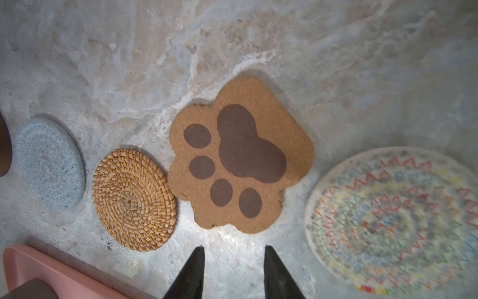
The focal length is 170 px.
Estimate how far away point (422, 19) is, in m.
0.103
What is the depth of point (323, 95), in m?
0.123
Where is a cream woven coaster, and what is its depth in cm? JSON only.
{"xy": [393, 220], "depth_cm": 12.4}
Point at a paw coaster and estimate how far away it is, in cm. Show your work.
Pixel: (240, 155)
Opposite edges: (190, 104), (280, 213)
Size in pixels = √((280 − 190)² + (213 − 104)²) = 141 px
Physical size ≈ 11.6 cm
Depth = focal length × physical size / size in pixels = 170 × 11.6 / 141 = 14.0 cm
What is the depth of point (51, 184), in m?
0.215
